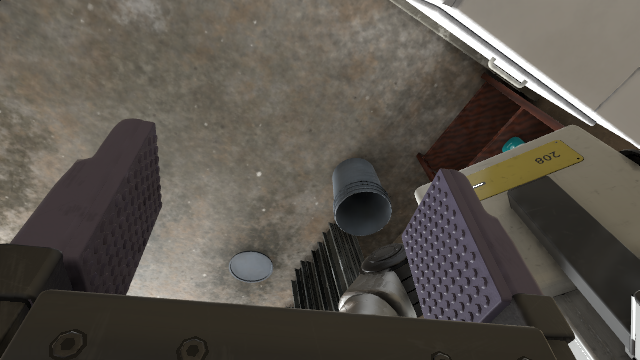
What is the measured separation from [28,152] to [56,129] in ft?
0.769

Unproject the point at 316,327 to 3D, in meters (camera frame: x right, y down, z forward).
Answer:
(-0.001, 0.026, 0.064)

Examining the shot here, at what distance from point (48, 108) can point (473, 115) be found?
2167 millimetres

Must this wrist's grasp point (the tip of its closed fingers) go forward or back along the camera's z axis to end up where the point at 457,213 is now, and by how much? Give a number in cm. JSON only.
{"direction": "back", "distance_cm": 1.8}

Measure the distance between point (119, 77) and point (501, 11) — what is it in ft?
5.525

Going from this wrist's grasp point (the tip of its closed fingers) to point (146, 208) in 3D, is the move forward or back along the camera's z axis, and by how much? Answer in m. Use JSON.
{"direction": "back", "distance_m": 0.018}

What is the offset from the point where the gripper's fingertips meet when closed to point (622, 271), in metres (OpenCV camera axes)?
(0.326, 0.093, 0.248)

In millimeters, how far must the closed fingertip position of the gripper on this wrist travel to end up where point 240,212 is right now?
2173

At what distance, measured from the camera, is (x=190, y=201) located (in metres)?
2.172

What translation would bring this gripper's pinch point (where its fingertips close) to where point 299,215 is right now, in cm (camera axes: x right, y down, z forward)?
(-12.1, 22.2, 214.9)

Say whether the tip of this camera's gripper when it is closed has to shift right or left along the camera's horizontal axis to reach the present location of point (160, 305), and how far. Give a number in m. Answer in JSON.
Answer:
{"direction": "left", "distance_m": 0.019}

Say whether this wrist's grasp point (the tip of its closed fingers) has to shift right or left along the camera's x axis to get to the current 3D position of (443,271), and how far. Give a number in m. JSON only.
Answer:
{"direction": "right", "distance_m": 0.047}

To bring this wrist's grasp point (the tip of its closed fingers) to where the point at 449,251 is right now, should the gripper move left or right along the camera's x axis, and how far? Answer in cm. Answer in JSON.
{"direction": "right", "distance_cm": 4.9}

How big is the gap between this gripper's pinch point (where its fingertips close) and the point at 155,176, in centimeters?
4.8

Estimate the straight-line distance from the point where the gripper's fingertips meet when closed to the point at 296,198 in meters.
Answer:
2.083

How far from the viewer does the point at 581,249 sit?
0.416 meters

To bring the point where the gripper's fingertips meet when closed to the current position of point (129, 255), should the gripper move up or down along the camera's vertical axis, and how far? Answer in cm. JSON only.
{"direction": "down", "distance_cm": 1.9}

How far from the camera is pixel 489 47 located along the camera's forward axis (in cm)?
99.3

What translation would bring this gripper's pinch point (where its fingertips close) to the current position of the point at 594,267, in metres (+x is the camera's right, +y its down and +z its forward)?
(0.308, 0.093, 0.263)

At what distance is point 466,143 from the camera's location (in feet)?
6.477
